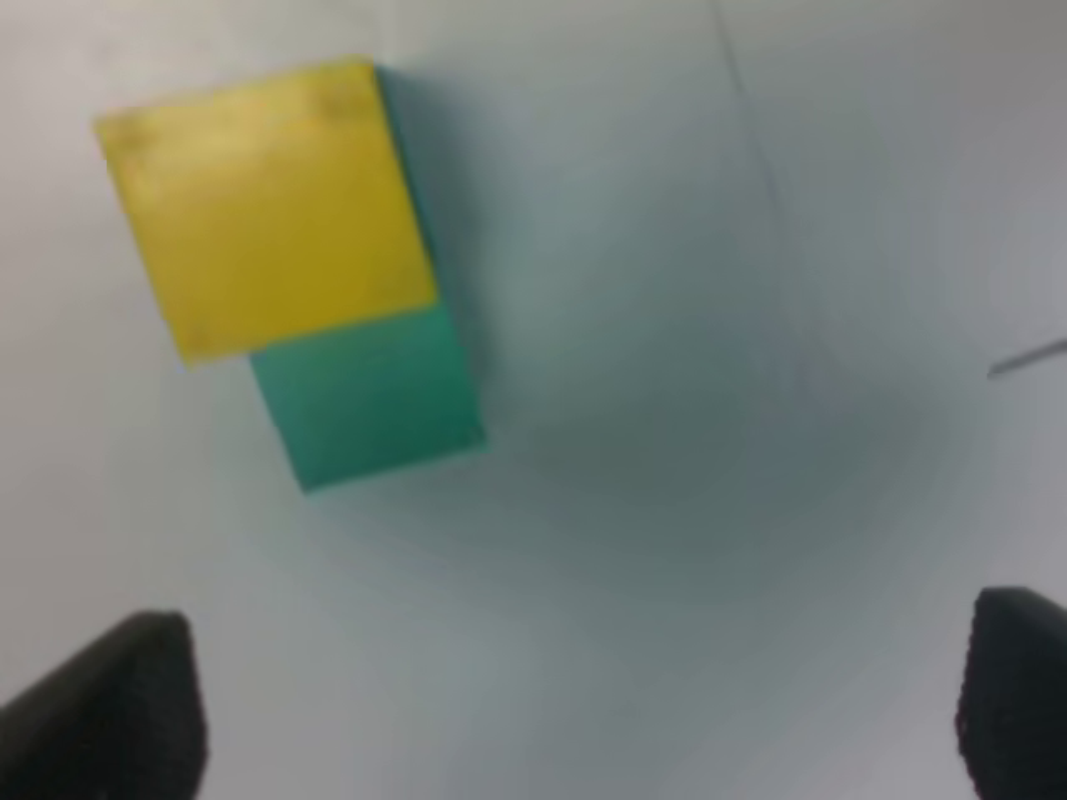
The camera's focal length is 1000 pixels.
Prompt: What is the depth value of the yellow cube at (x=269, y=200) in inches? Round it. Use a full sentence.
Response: In this image, the depth of the yellow cube at (x=269, y=200) is roughly 7 inches.

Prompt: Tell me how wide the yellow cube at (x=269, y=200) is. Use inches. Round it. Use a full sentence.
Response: The width across the yellow cube at (x=269, y=200) works out to 2 inches.

